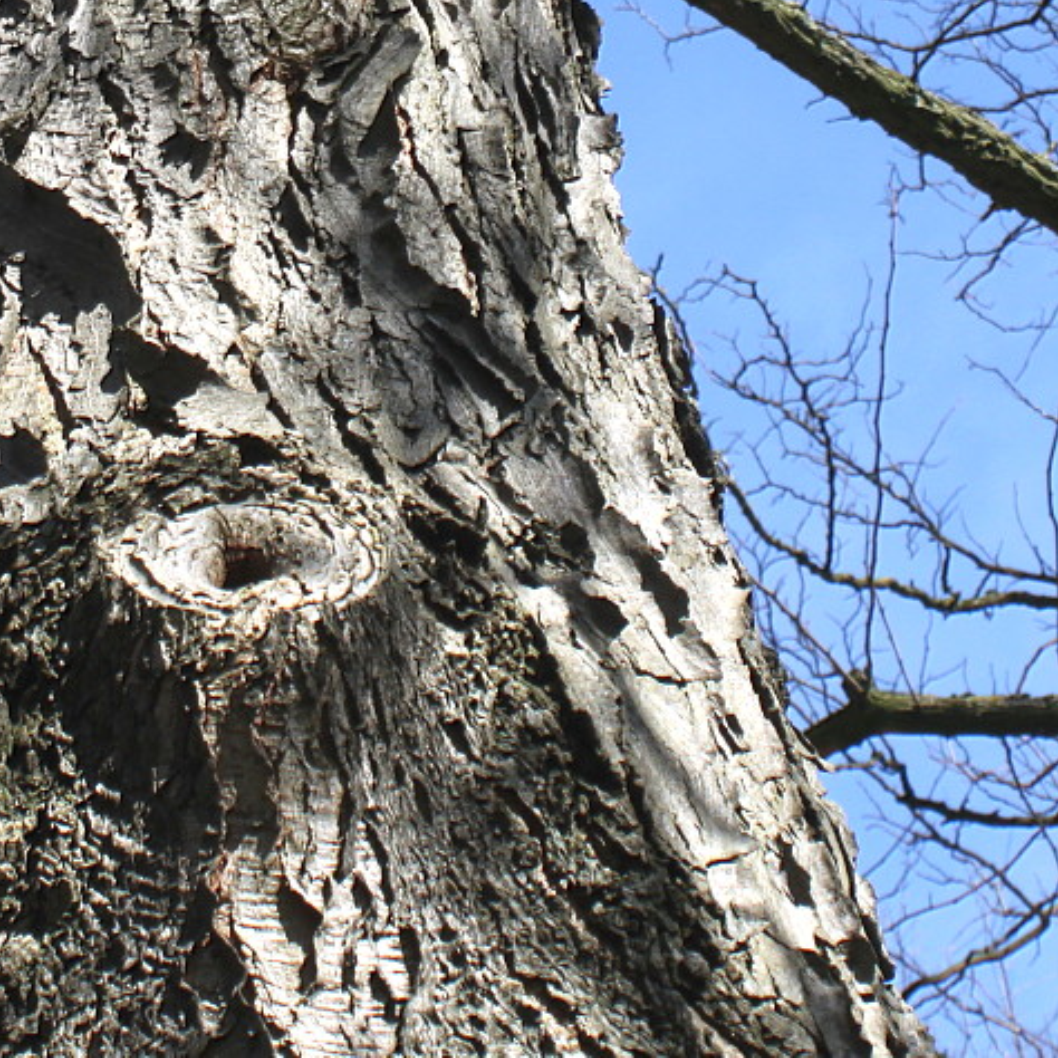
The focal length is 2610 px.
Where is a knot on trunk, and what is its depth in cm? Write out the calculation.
Position in the image: (251, 556)
Endpoints: (110, 559), (382, 554)
Size in pixels = √((382 − 110)² + (559 − 554)²) = 272 px
Physical size ≈ 14.0 cm
Distance from the camera = focal length × physical size ÷ size in pixels = 2610 × 14.0 ÷ 272 = 134.3 cm
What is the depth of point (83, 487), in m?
1.392
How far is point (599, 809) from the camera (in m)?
1.295
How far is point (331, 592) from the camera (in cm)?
132.1
